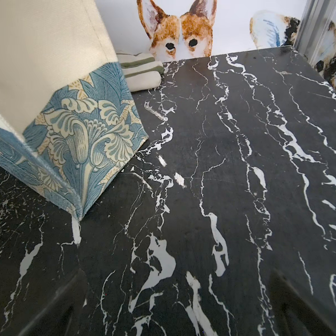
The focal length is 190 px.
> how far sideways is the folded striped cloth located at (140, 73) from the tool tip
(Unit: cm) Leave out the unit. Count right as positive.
-7.0
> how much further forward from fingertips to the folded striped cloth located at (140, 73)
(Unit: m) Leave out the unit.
0.309
